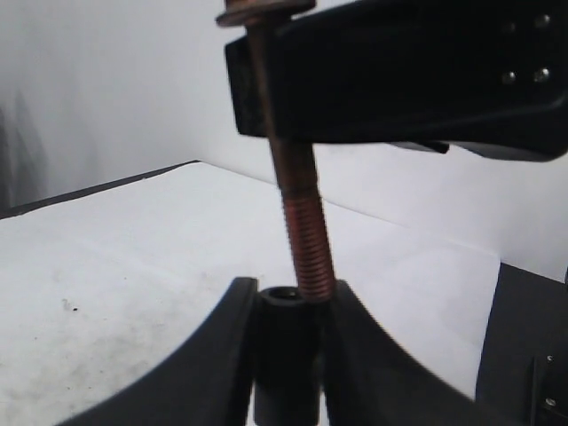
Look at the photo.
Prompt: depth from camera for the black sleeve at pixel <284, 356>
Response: 106 mm

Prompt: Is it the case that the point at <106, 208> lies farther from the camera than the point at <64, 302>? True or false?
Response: true

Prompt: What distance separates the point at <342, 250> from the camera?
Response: 647 mm

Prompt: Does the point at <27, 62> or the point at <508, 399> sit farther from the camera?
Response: the point at <27, 62>

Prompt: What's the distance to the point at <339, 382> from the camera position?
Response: 91 mm

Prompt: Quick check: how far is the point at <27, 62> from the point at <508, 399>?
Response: 1284 mm

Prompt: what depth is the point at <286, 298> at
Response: 112 mm

